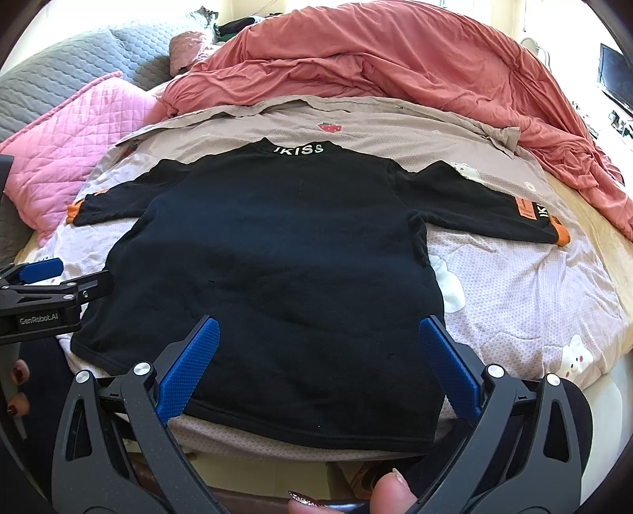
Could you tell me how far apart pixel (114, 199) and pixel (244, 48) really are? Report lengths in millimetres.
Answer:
620 mm
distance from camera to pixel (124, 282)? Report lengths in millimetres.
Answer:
239 mm
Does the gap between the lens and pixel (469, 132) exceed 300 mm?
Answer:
yep
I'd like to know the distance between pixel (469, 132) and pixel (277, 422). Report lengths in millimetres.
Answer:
747 mm
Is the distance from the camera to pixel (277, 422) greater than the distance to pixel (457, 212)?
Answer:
nope
